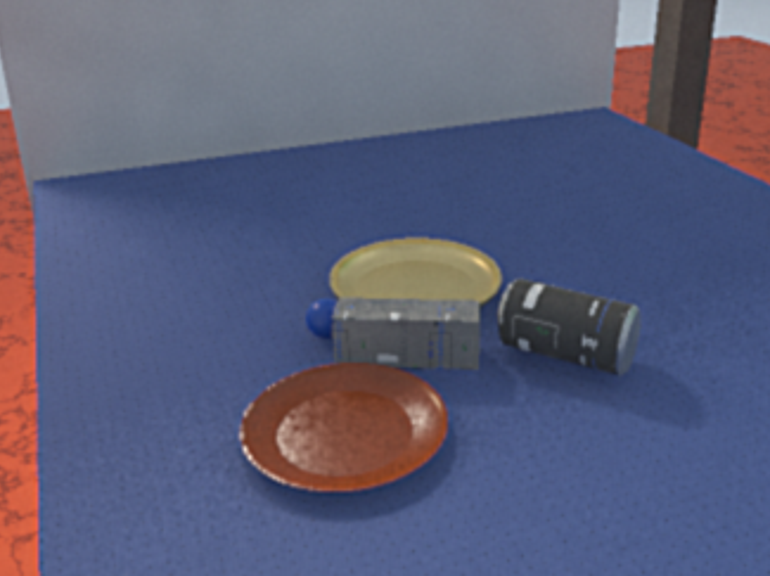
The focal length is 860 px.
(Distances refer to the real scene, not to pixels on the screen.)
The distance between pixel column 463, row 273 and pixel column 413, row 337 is 19.7 centimetres.
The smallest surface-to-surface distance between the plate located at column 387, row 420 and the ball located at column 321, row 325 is 5.2 centimetres.
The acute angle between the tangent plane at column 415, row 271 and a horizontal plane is 1°.
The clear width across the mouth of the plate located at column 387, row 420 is 16.6 centimetres.
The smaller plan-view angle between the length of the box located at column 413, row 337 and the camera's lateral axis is 5°.
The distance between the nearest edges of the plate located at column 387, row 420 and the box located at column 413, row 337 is 1.3 centimetres.
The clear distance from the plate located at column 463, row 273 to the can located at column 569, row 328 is 3.9 centimetres.
